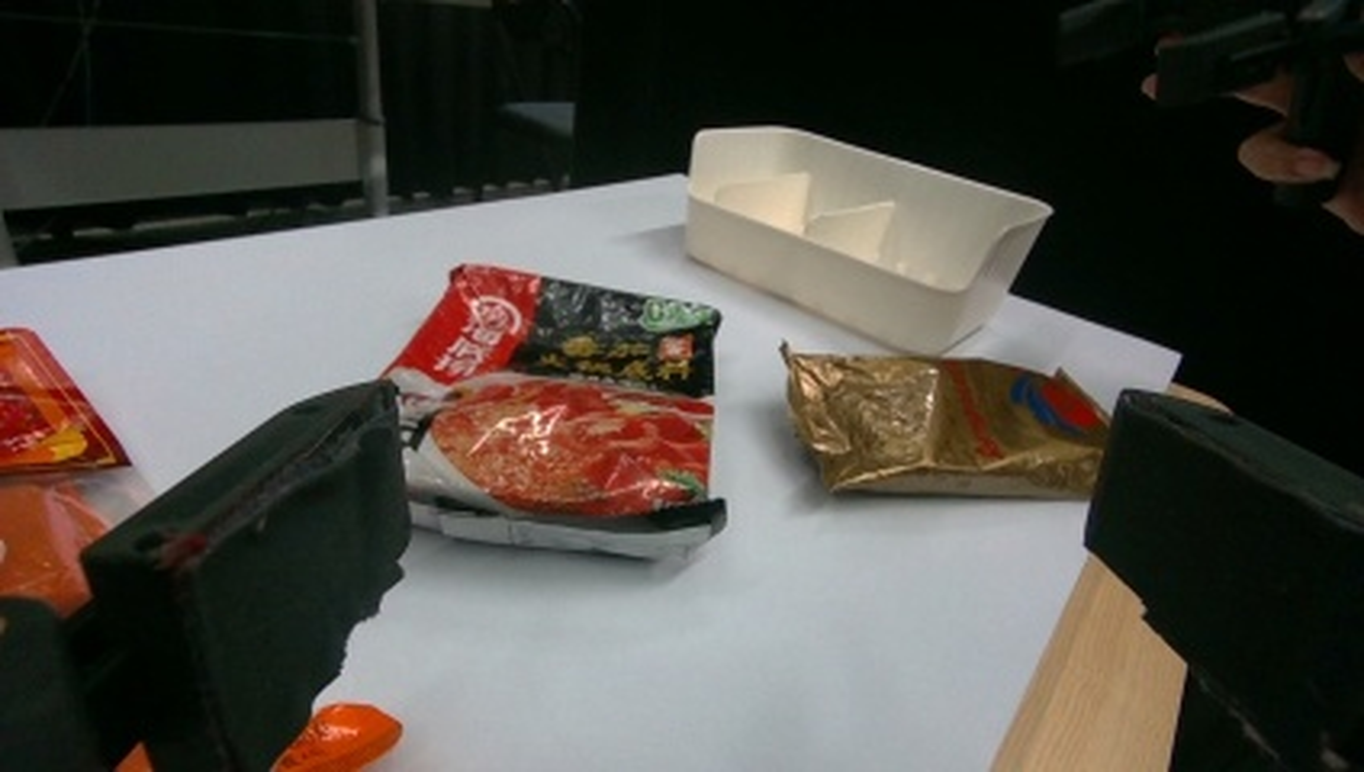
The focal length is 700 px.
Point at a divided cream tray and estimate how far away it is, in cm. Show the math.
Location: (879, 239)
Opposite edges: (689, 191), (1007, 286)
Size in pixels = √((1007 − 689)² + (286 − 191)²) = 332 px
Actual size ≈ 23.5 cm
Distance = focal length × actual size / size in pixels = 700 × 23.5 / 332 = 49.5 cm
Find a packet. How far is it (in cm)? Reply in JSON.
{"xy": [953, 426], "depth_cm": 32.4}
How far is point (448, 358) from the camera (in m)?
0.317
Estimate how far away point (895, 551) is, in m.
0.284
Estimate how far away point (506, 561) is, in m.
0.247
